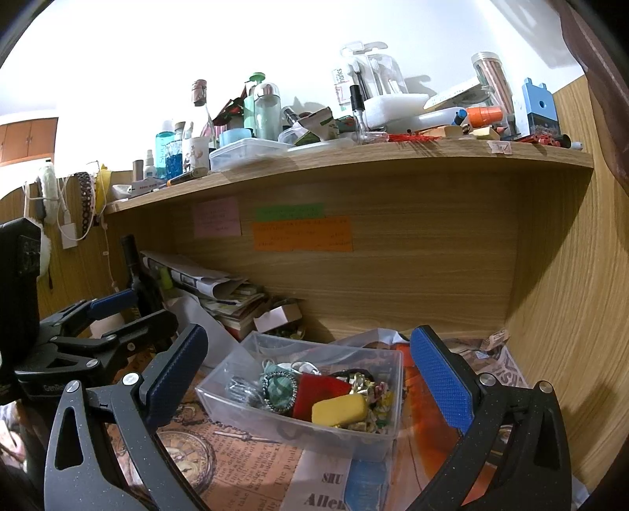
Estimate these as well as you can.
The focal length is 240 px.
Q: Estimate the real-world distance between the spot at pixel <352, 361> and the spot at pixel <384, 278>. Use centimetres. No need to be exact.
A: 16 centimeters.
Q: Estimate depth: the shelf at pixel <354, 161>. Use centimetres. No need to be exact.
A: 19 centimeters.
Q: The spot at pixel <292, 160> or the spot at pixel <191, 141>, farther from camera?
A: The spot at pixel <191, 141>.
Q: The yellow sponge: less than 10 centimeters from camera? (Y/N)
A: N.
